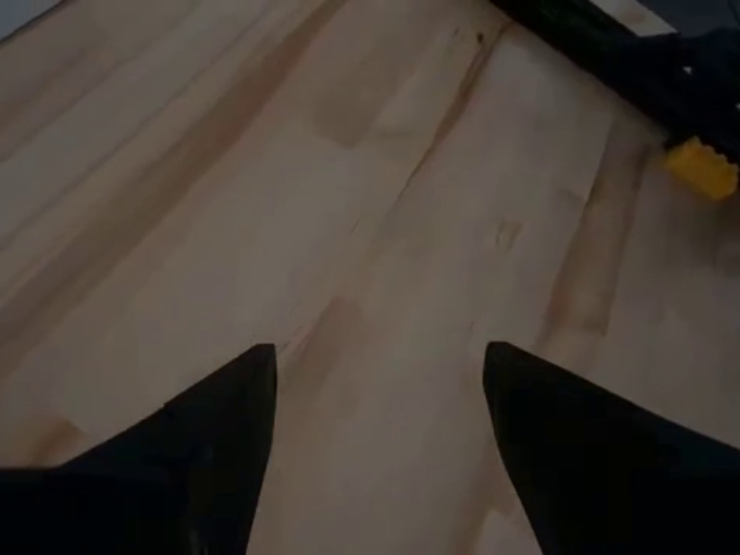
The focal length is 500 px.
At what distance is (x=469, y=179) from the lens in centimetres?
39.5

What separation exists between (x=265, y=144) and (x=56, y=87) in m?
0.133

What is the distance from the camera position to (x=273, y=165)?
332mm

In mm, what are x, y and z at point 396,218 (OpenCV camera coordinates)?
(18, -42, 353)

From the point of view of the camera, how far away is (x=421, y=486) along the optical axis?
0.282 m

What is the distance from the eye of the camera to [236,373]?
0.086m

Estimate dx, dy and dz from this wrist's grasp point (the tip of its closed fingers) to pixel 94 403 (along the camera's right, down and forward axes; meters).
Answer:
(-0.139, 0.042, 0.126)

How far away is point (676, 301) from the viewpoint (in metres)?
0.426

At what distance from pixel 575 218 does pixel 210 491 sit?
0.411m

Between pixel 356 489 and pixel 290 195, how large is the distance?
7.27 inches

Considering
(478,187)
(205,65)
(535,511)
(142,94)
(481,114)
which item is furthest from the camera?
(481,114)

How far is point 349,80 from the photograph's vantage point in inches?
15.39

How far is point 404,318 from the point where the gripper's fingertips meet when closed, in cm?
21.3

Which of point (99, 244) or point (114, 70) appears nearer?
point (99, 244)

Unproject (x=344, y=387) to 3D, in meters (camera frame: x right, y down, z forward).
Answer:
(-0.015, 0.064, 0.288)

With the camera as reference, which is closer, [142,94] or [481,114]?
[142,94]

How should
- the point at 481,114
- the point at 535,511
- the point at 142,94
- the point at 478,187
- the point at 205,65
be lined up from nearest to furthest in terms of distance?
the point at 535,511, the point at 142,94, the point at 205,65, the point at 478,187, the point at 481,114

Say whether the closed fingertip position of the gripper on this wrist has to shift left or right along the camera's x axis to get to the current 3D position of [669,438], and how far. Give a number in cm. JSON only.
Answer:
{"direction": "right", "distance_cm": 3.6}

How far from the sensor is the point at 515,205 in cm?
40.2

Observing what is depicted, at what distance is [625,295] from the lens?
0.406 m

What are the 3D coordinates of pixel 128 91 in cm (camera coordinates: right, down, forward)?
(-15.7, -12.1, 31.4)

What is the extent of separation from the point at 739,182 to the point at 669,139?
0.091 m

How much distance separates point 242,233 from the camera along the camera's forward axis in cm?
30.3

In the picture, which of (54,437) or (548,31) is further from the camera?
(548,31)

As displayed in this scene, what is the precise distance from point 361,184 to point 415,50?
0.161 meters

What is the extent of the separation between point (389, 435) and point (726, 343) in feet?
1.049

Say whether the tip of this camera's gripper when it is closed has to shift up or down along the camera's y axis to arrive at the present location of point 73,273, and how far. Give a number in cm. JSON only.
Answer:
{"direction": "up", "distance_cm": 2.2}
